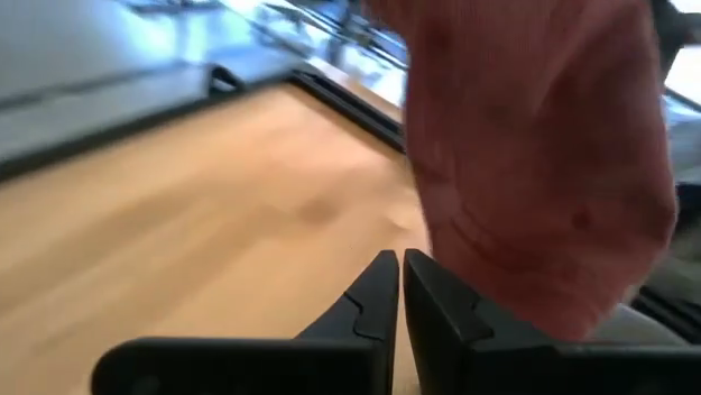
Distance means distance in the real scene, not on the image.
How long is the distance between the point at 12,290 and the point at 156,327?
12.8 cm

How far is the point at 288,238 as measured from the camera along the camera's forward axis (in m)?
0.499

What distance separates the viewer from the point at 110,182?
45.6cm

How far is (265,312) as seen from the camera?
0.408m

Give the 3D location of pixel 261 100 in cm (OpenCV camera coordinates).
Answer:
(-17.5, -19.2, 72.4)

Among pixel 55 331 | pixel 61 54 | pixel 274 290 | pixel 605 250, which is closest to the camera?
pixel 605 250

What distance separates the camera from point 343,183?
2.069 ft

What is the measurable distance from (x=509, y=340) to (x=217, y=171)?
535 mm

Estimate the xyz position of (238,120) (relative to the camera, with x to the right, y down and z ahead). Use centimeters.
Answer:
(-19.8, -13.6, 64.7)

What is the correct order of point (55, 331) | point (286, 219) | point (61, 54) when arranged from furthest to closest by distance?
point (61, 54)
point (286, 219)
point (55, 331)

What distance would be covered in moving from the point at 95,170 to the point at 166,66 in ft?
7.483

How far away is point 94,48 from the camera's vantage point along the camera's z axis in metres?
2.251

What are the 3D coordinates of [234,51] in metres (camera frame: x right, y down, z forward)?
(-0.911, -1.155, 2.885)

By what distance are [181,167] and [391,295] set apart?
1.667 ft

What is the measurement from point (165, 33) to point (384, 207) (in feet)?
9.139

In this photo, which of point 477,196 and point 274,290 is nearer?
point 477,196

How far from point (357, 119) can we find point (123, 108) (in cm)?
170.5

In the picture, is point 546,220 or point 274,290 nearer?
point 546,220

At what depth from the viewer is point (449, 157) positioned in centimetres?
14.0

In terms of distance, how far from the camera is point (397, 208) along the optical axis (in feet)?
2.086

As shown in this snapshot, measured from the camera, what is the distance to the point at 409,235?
23.42 inches

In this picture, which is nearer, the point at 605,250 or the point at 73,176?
the point at 605,250

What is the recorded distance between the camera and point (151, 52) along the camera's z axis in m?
2.450
